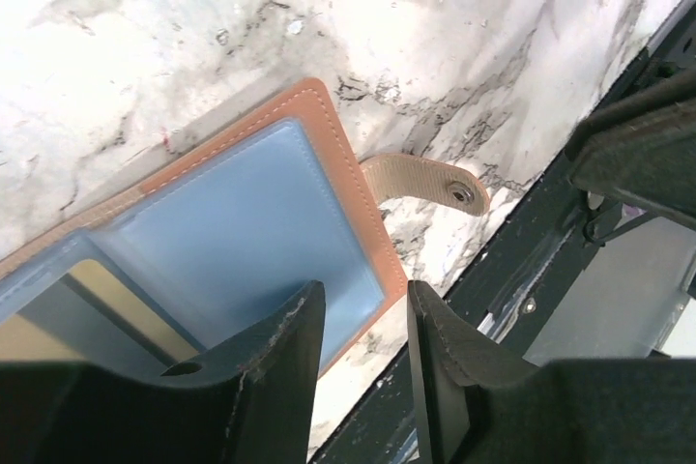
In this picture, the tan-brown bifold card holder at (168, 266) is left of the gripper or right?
Left, as far as I can tell.
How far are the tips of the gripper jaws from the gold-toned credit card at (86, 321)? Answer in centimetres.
approx 8.2 cm
